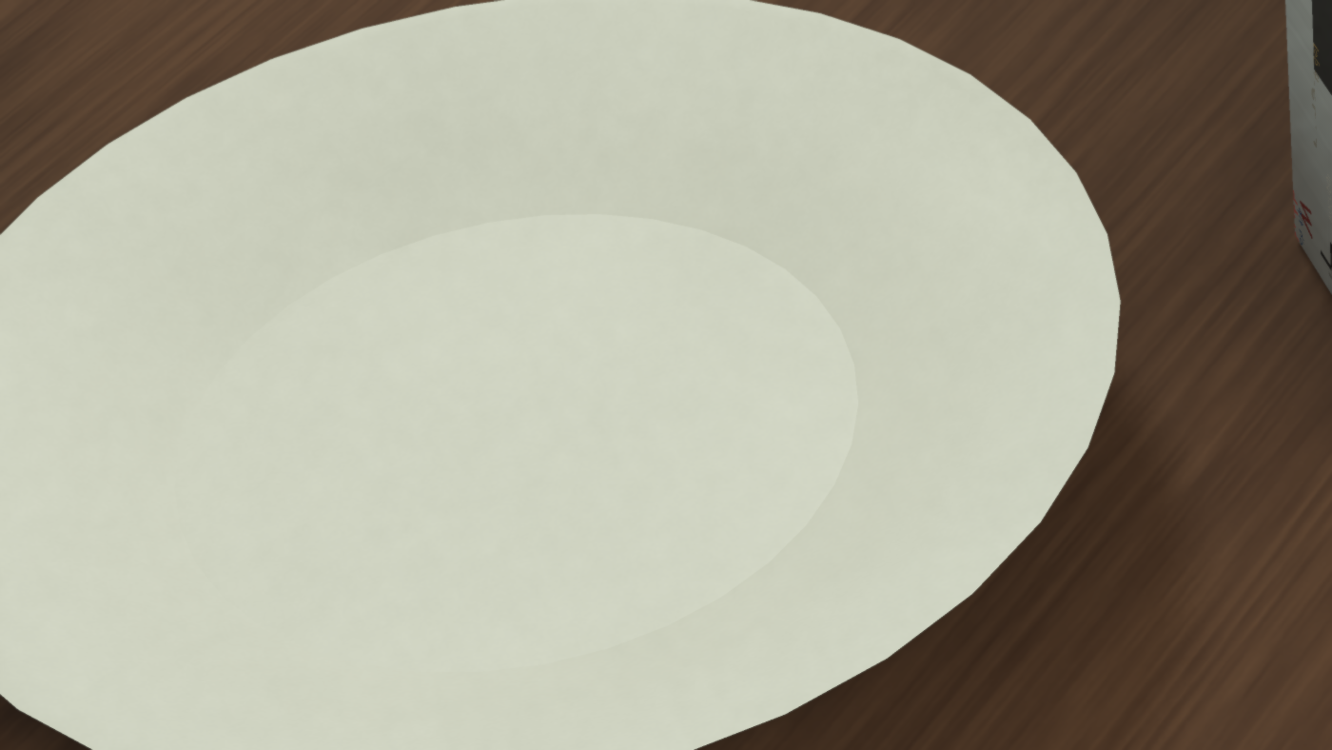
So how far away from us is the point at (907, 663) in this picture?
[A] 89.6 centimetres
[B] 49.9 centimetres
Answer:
B
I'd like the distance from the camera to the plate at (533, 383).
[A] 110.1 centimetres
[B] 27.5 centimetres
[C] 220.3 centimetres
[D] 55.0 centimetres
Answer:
D
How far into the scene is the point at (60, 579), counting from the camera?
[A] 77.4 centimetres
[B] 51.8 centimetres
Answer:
B
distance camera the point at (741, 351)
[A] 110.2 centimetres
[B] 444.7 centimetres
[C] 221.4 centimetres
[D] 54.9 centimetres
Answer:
D
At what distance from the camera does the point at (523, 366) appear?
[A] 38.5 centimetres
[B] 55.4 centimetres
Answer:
B
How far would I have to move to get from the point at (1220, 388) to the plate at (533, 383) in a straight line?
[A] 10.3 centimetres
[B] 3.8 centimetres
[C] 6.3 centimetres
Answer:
A
